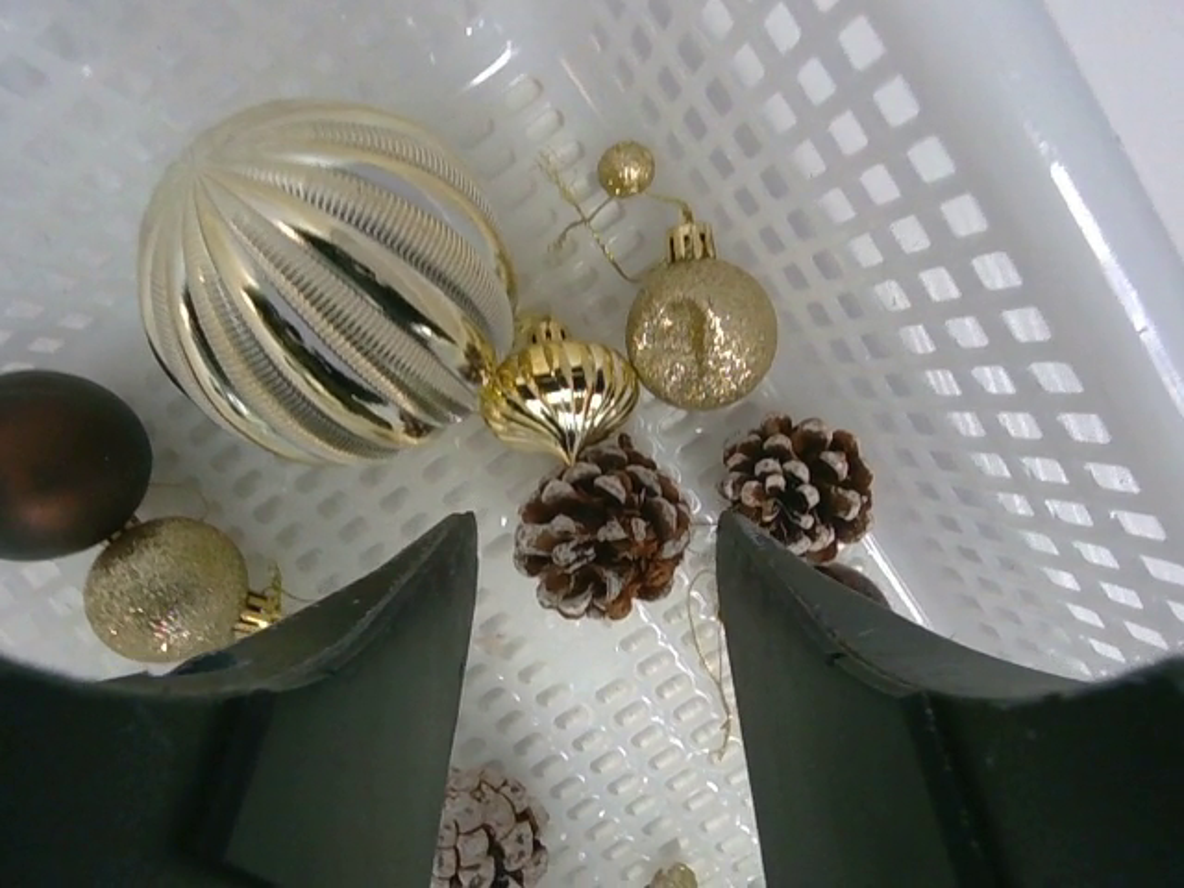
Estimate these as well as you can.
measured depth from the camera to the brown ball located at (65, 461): 166 mm
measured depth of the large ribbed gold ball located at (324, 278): 130 mm
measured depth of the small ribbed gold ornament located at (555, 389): 170 mm
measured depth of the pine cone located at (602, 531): 171 mm
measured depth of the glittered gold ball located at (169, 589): 180 mm
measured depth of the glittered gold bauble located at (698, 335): 170 mm
